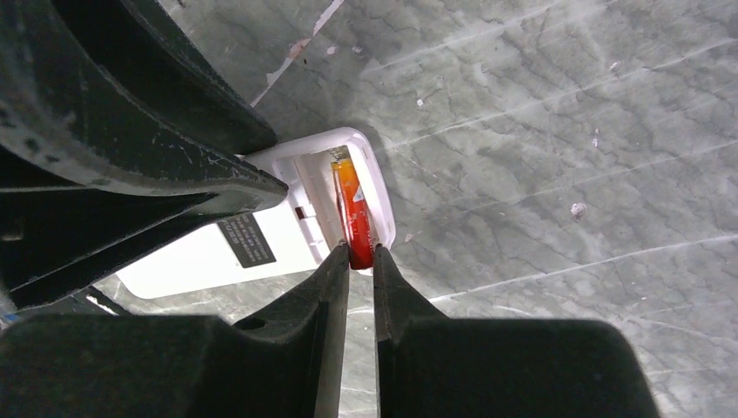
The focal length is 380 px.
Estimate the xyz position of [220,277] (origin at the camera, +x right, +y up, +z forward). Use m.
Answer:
(-0.070, -0.032, 0.169)

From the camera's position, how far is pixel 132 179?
6.0 centimetres

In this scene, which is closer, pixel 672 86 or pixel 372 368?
pixel 672 86

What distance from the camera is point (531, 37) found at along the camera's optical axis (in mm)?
122

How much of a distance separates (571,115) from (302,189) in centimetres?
10.1

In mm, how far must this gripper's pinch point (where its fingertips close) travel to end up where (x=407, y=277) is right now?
37

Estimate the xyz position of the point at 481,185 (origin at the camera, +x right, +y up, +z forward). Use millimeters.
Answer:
(42, 9, 149)

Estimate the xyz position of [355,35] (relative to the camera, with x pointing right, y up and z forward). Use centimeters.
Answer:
(-0.7, 5.9, 12.9)

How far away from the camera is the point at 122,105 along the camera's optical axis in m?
0.061

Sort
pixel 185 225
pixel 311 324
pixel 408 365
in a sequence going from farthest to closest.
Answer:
pixel 185 225, pixel 311 324, pixel 408 365

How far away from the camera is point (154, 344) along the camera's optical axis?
0.032 m

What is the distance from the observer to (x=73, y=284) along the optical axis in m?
0.099

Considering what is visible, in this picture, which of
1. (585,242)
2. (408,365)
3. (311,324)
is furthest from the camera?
(585,242)

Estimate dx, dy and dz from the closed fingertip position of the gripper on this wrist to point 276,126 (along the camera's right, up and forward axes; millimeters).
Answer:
(-34, 51, 1)

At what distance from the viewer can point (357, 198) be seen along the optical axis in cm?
14.4

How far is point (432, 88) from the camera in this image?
0.440ft

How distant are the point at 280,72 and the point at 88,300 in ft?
0.614

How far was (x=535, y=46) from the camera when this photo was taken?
123 millimetres

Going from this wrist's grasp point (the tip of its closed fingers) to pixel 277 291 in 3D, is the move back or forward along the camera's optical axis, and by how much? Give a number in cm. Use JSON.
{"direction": "forward", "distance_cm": 4.4}

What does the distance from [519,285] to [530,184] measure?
0.050 m

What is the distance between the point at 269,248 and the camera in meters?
0.158

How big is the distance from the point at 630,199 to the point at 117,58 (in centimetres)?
16.9

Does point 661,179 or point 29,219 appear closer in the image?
point 29,219

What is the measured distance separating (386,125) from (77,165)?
10.7cm

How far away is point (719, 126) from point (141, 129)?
6.65 inches

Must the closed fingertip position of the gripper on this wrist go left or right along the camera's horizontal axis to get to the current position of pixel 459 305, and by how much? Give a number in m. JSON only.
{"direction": "right", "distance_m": 0.046}
